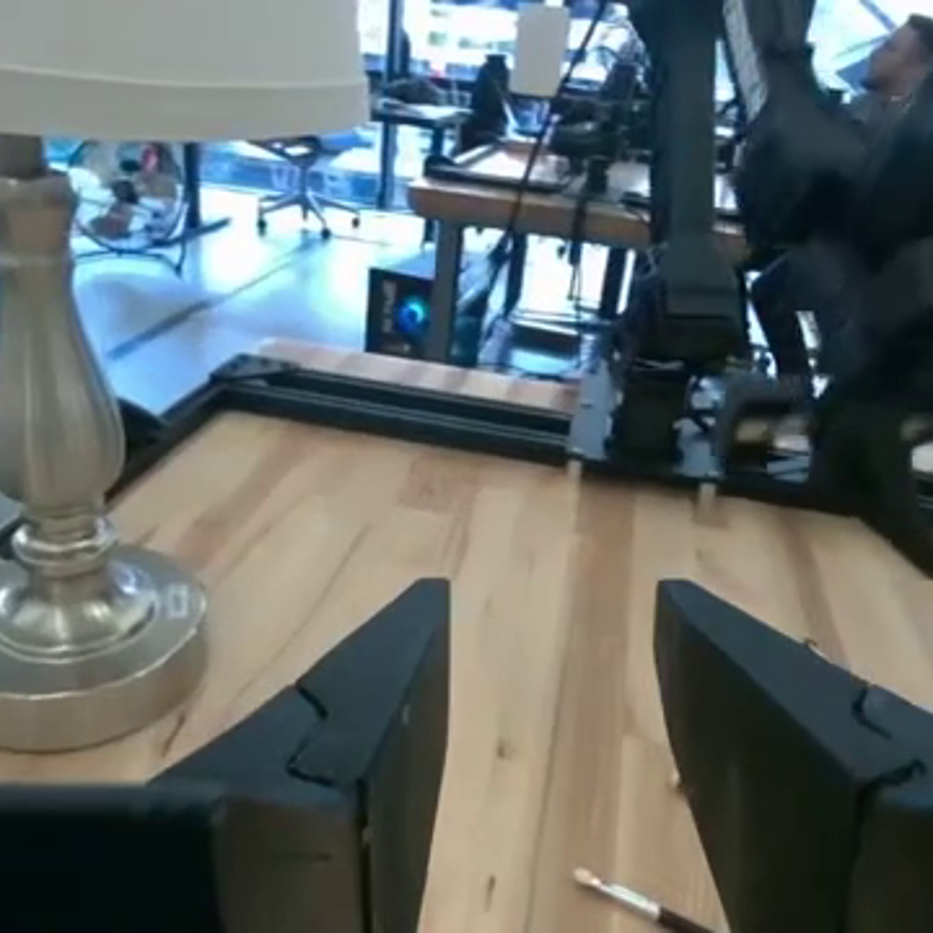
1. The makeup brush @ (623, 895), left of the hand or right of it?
right
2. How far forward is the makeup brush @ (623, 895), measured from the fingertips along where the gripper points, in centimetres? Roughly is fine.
17 centimetres
